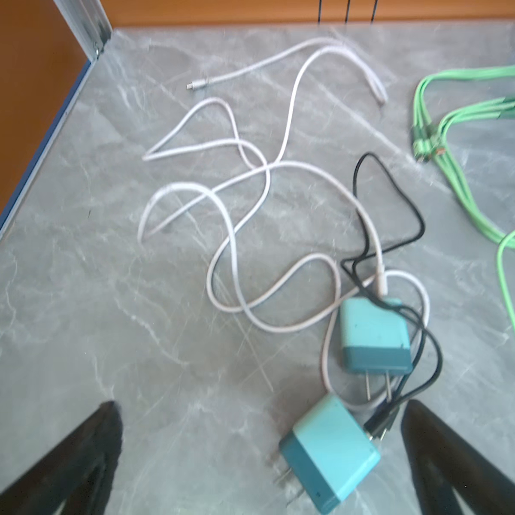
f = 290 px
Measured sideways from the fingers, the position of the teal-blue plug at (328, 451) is 1.4in right.
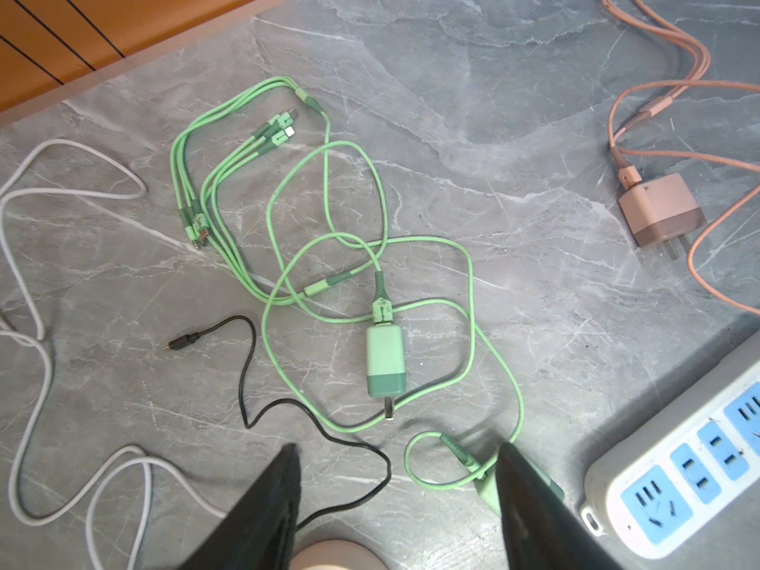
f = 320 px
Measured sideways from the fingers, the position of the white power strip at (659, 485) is 6.7in right.
